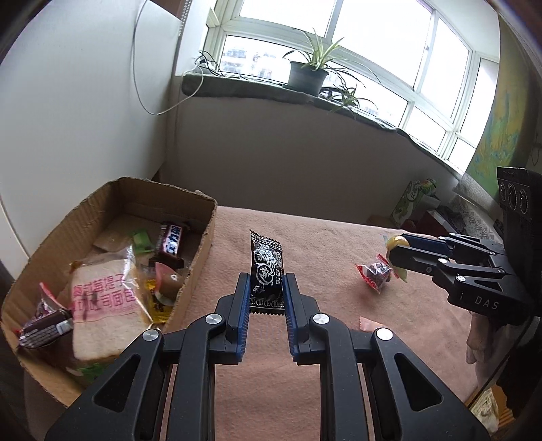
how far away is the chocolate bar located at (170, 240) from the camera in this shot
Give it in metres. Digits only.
0.222

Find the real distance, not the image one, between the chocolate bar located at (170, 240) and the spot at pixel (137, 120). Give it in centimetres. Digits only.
36.8

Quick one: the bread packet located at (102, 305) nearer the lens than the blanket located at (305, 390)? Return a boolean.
true

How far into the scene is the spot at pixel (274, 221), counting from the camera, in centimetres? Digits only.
33.7

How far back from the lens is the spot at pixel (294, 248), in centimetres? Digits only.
30.2

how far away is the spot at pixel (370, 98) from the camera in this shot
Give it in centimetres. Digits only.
125.6

